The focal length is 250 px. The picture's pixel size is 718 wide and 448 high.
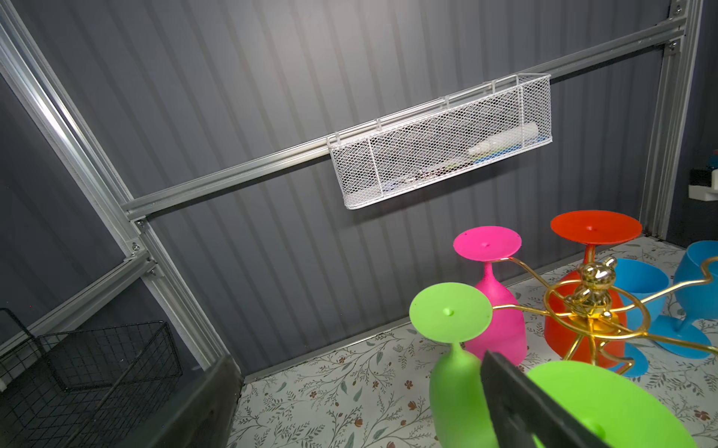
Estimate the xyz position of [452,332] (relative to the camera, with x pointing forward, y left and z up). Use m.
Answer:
(0.222, -0.082, -0.089)

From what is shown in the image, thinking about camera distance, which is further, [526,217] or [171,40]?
[526,217]

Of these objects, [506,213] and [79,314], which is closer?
[79,314]

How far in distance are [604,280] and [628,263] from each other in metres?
0.32

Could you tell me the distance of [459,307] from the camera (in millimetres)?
246

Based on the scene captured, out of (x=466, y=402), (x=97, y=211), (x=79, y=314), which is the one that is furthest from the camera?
(x=97, y=211)

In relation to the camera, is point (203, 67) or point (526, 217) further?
point (526, 217)

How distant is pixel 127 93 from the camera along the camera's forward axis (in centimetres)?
45.0

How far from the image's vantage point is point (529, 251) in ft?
2.25

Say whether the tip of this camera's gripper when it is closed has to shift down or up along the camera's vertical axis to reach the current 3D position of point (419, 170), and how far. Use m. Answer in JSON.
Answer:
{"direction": "up", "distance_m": 0.141}

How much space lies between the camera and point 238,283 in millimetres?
599

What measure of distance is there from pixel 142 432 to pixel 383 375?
1.839 ft

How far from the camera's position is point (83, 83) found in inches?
17.19

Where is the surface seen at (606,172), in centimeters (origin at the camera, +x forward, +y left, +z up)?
(63.7, -62.7, 12.4)

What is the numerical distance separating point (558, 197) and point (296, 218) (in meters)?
0.66

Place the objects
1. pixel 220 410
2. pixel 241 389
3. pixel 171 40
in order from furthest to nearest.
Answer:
pixel 241 389 > pixel 171 40 > pixel 220 410

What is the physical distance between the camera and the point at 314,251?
0.60m

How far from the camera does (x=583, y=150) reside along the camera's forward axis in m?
0.61

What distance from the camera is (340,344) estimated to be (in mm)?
660

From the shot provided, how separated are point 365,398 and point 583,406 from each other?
44.9 cm

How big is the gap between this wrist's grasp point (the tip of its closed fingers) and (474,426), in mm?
240

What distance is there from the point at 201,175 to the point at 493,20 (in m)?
0.64

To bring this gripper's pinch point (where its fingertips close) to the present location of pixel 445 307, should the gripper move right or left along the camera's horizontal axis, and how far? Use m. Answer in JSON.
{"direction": "right", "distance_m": 0.087}

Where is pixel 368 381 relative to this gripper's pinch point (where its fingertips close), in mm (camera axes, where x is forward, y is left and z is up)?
(451, -20, -268)

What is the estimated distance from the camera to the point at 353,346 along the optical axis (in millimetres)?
640

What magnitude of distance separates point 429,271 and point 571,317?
444 mm

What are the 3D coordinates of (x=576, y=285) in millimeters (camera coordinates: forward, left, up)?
(238, -206, -54)
